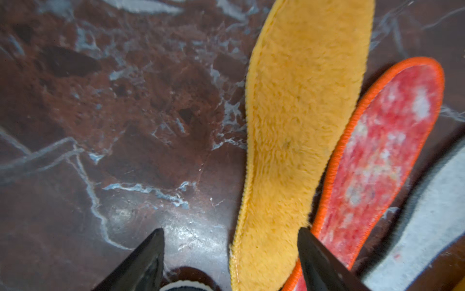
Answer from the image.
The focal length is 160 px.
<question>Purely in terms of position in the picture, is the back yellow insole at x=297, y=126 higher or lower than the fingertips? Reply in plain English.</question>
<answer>In the picture, the back yellow insole at x=297, y=126 appears higher than the fingertips.</answer>
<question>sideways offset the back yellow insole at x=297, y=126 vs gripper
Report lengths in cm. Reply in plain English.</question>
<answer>Estimate: 4.4 cm to the right.</answer>
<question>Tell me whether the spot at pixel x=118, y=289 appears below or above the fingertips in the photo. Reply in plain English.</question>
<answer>In the photo, the spot at pixel x=118, y=289 is below the fingertips.</answer>
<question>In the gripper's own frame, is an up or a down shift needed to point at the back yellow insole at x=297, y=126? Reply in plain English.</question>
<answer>Move up.</answer>
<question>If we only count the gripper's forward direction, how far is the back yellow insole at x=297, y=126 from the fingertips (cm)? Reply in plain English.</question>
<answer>Close to 4.1 cm.</answer>
